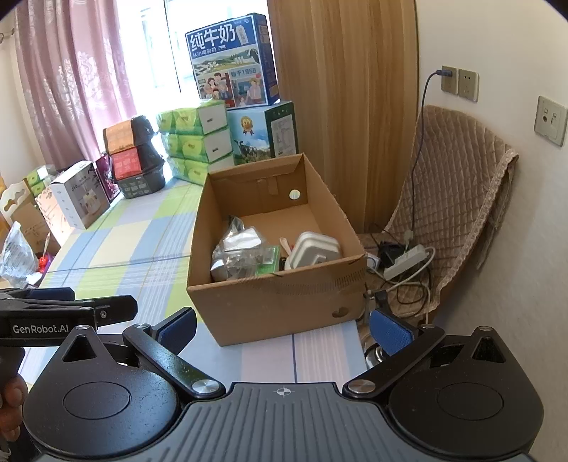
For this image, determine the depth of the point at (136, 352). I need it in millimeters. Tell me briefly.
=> The point at (136, 352) has a depth from the camera of 70 millimeters.
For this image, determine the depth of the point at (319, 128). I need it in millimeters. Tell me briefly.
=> The point at (319, 128) has a depth from the camera of 826 millimeters.
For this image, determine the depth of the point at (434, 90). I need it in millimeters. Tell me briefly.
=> The point at (434, 90) has a depth from the camera of 658 millimeters.
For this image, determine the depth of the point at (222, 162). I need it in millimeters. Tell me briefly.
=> The point at (222, 162) has a depth from the camera of 720 millimeters.
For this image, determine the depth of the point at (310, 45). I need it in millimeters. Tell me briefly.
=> The point at (310, 45) has a depth from the camera of 640 millimeters.
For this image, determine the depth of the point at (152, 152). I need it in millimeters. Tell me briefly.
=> The point at (152, 152) has a depth from the camera of 735 millimeters.
